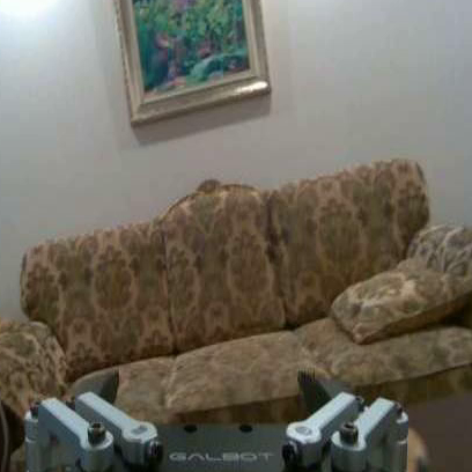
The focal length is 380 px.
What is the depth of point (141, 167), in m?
2.14
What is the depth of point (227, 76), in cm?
209.7
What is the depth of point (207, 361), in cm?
151.3
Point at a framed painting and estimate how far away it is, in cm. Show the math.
Position in the image: (192, 38)
Opposite edges: (122, 49), (262, 33)
Apparent size = √((262 - 122)² + (49 - 33)²) = 141 px
Actual size ≈ 78.1 cm
Distance = focal length × actual size / apparent size = 380 × 78.1 / 141 = 210.5 cm
